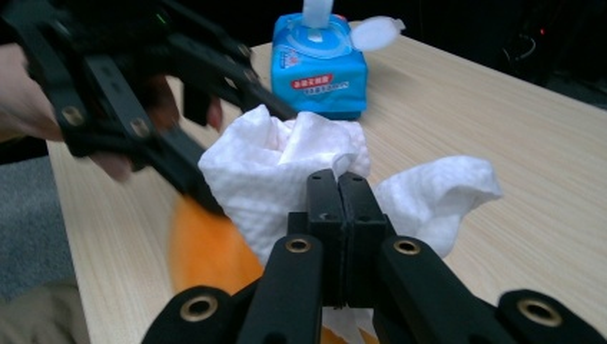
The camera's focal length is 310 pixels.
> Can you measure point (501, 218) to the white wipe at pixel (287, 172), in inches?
10.2
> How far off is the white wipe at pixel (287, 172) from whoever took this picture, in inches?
3.9
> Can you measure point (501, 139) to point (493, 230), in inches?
5.7
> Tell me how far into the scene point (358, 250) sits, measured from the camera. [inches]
2.9
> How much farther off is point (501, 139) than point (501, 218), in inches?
3.3
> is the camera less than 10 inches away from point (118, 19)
yep
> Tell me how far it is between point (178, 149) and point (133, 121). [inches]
0.9
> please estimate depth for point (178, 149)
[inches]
4.7
